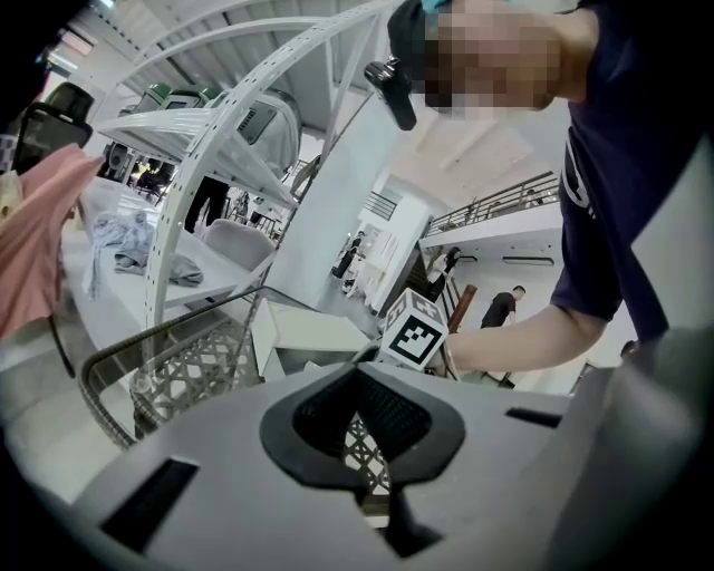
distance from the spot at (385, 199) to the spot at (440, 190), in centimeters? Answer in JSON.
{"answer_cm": 198.4}
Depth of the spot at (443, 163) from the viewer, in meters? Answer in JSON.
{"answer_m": 4.305}
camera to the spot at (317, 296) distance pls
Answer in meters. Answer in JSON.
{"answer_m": 0.677}
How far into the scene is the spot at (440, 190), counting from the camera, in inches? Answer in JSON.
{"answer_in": 193.3}
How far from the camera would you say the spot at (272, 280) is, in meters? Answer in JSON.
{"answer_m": 0.653}
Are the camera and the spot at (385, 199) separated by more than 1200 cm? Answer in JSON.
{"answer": false}
